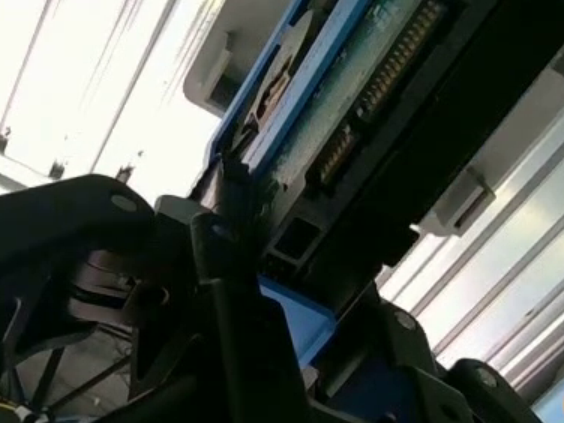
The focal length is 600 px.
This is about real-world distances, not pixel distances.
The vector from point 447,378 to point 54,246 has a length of three inches.
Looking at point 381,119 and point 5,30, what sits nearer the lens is point 381,119.
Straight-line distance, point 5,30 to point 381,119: twelve inches.
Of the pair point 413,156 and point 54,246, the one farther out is point 413,156.
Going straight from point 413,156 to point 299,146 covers one inch.
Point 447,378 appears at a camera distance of five inches.
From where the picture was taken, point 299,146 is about five inches away.
